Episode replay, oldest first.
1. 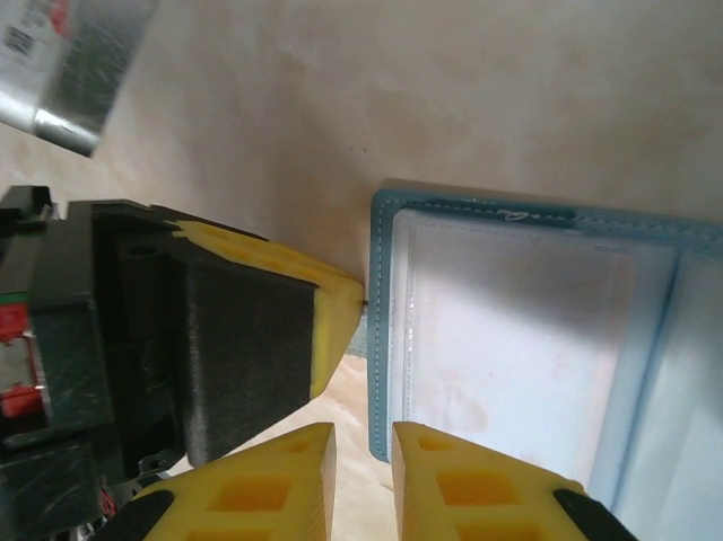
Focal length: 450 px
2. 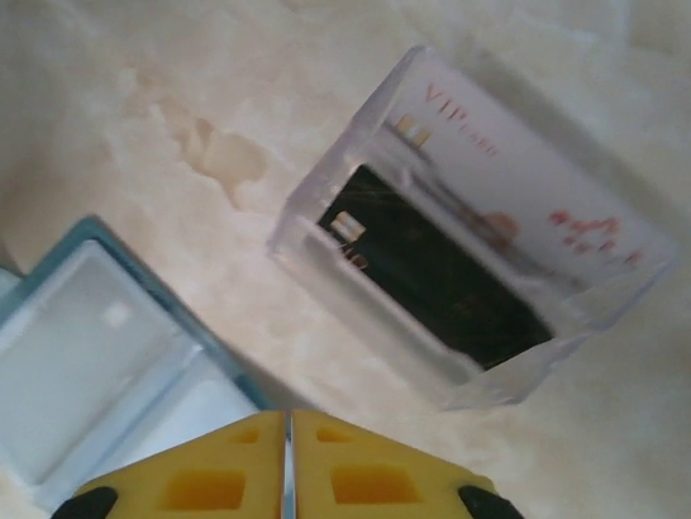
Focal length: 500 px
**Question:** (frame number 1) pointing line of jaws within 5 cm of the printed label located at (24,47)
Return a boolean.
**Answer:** False

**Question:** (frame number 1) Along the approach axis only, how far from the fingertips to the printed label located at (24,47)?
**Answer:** 1.0 cm.

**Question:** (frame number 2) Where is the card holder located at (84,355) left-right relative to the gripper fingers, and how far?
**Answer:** Left: 8.7 cm.

